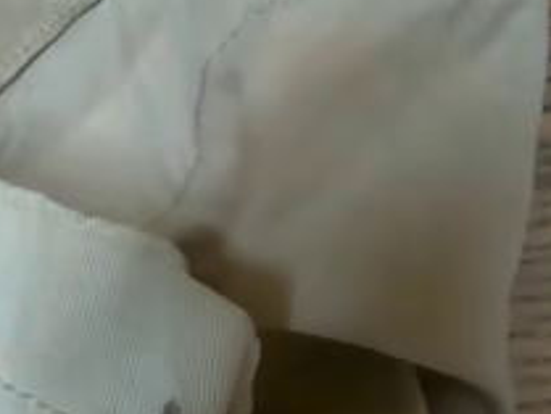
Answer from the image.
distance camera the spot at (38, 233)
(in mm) It's 132mm away.
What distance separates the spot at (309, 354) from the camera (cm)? About 14.7cm.
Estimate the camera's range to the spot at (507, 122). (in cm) I'd estimate 15.2cm.
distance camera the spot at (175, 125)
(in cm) Approximately 15.2cm.
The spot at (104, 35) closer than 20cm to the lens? yes
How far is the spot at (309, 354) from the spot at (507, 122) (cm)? About 5.3cm apart.
